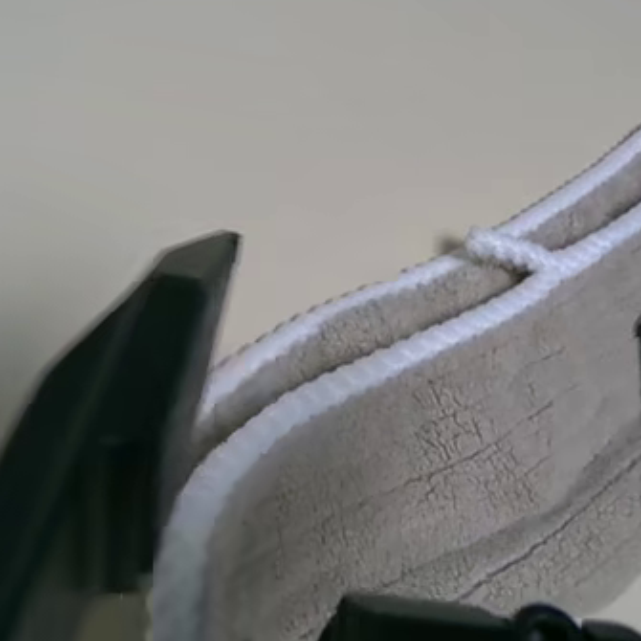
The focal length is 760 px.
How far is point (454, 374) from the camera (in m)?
0.253
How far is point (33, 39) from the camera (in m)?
0.264
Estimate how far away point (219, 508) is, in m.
0.207
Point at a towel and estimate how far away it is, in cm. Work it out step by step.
Position in the image: (429, 437)
Edge pixels: (439, 259), (623, 588)
Span in the image = sqrt((623 - 439)^2 + (588 - 259)^2) = 377 px
Actual span: about 12.5 cm
Depth = focal length * actual span / span in the image = 760 * 12.5 / 377 = 25.2 cm
